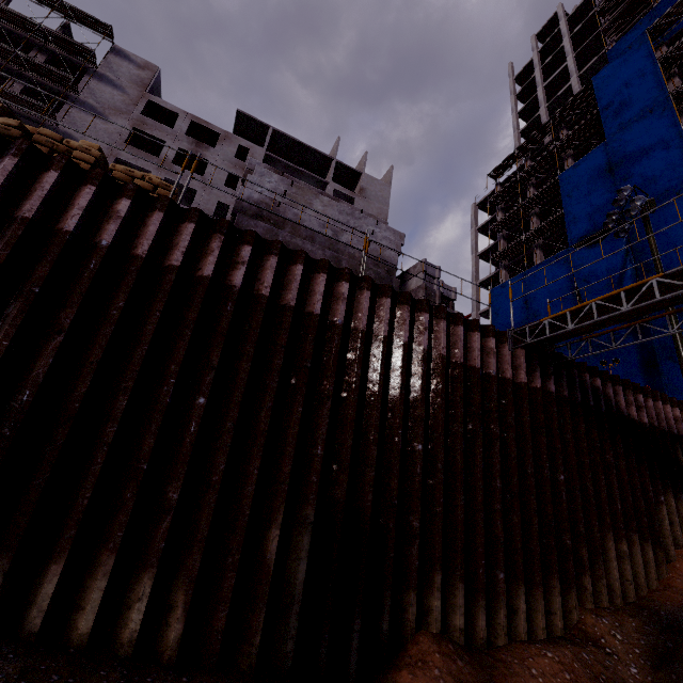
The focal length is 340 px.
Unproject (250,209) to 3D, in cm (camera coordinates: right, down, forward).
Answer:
(-196, -283, 733)

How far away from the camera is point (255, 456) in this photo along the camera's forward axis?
521 centimetres

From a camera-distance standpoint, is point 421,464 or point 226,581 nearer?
point 226,581

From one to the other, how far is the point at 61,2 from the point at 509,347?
4833cm

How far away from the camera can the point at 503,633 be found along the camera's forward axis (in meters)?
6.06

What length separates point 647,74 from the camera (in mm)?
25734

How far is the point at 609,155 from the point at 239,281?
33.5 m

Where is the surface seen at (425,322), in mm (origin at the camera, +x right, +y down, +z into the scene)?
(1842, -411, 7508)

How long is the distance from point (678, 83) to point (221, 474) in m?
39.4

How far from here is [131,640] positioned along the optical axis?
4.02 meters

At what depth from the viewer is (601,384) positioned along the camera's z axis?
388 inches

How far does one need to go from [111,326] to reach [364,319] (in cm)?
424

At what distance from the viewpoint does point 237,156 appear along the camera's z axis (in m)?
38.6

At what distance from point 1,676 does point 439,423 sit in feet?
21.1

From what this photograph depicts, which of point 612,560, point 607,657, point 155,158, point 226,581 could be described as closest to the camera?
point 226,581

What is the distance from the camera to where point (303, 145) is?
1601 inches

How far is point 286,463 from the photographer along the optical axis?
5367 mm

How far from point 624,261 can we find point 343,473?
27.0m

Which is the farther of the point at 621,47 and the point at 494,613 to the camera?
the point at 621,47

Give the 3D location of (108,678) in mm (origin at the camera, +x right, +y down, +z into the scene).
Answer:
(-2367, 3418, 3467)

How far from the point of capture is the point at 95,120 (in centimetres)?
3045

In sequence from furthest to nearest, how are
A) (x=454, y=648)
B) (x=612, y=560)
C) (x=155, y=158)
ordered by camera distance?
(x=155, y=158)
(x=612, y=560)
(x=454, y=648)

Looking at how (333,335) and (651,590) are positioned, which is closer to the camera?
(333,335)
